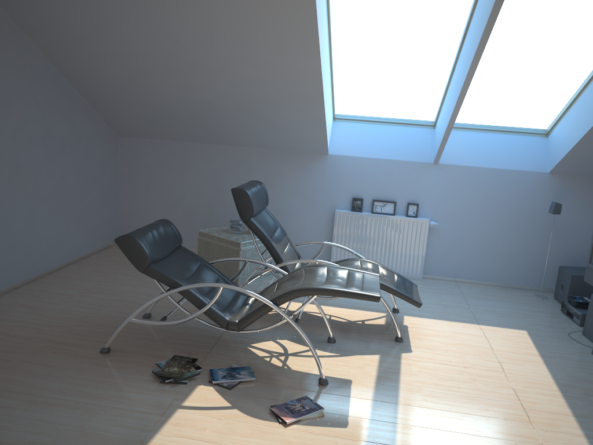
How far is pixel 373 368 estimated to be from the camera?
13.4 ft

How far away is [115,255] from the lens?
264 inches

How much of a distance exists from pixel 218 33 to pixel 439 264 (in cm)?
400

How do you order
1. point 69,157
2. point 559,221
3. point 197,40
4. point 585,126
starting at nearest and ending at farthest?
point 197,40
point 585,126
point 69,157
point 559,221

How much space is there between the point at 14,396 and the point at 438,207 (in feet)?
16.6

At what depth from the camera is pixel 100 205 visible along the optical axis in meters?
6.74

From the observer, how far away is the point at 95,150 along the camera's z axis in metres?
6.47

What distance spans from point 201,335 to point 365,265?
1738 mm

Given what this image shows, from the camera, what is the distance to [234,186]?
6.91 m

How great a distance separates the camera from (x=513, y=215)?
254 inches

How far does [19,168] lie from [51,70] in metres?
1.14

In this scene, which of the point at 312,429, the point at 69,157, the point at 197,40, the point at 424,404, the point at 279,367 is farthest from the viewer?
the point at 69,157

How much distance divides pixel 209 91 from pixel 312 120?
47.0 inches

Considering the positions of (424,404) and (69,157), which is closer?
(424,404)

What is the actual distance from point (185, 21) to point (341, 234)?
332 centimetres

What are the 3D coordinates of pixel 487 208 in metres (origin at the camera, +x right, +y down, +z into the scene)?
(2.42, -0.17, 6.48)

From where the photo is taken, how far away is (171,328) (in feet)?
14.9

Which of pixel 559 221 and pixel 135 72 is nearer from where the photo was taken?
pixel 135 72

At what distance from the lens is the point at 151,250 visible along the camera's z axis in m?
3.96

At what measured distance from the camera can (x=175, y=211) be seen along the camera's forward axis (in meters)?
7.10

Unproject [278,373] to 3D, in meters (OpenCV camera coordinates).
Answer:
(-0.13, 1.14, 3.89)

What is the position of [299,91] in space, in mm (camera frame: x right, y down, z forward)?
(27, -1349, 5304)

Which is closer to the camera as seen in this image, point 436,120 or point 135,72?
point 135,72
